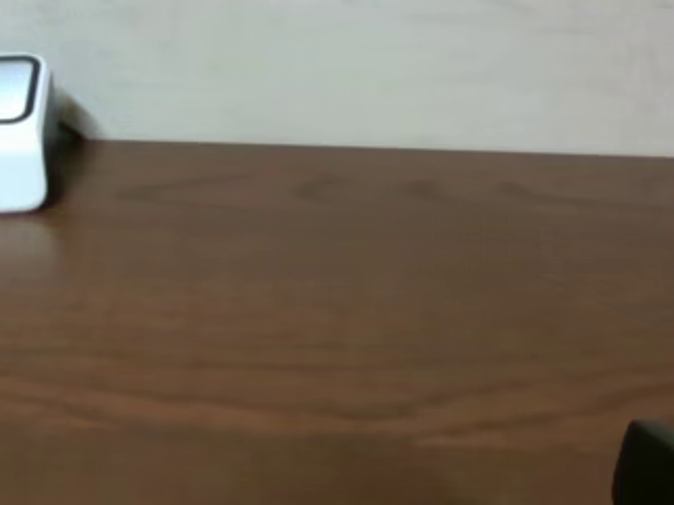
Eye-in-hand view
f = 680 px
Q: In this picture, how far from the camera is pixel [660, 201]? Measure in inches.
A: approx. 21.8 inches
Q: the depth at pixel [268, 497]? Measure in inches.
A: approx. 11.2 inches
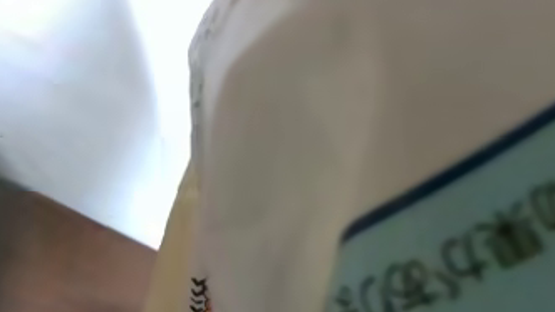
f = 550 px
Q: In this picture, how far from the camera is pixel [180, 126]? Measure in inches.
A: approx. 18.7 inches
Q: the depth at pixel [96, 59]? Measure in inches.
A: approx. 17.4 inches
